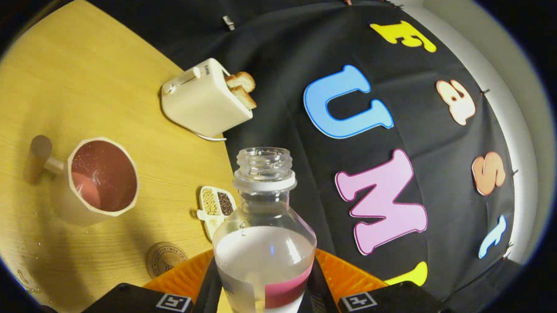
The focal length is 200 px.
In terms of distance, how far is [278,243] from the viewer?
9.3 centimetres

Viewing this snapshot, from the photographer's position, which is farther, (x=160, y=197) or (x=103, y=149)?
(x=160, y=197)

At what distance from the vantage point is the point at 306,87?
2.440ft

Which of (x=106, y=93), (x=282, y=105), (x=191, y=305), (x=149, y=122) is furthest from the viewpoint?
(x=282, y=105)

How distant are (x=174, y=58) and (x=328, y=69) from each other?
81.7 cm

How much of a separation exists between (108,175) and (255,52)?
3.007ft

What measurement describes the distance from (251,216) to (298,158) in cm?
59.4

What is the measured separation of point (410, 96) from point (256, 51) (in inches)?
28.73

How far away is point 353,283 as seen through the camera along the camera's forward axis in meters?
0.081

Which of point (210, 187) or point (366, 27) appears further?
point (366, 27)

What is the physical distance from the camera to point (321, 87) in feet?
2.406

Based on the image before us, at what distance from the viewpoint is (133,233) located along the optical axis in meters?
0.202

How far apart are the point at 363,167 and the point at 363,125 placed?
172 millimetres

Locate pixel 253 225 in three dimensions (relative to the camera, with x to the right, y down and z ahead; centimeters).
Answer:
(-1.3, 4.1, 9.7)

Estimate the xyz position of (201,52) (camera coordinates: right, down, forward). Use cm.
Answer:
(-42.1, -68.4, 93.5)

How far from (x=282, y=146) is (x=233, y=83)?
12.87 inches

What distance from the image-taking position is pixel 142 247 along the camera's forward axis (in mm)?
200

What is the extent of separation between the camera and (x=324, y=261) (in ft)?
0.366

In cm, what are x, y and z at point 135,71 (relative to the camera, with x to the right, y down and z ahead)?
(-35.1, -25.3, 36.7)

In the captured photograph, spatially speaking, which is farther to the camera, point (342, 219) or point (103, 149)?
point (342, 219)

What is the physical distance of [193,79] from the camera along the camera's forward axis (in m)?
0.377

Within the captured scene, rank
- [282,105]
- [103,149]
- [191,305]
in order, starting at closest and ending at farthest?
[191,305], [103,149], [282,105]

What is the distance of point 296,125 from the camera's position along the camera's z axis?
2.344 feet
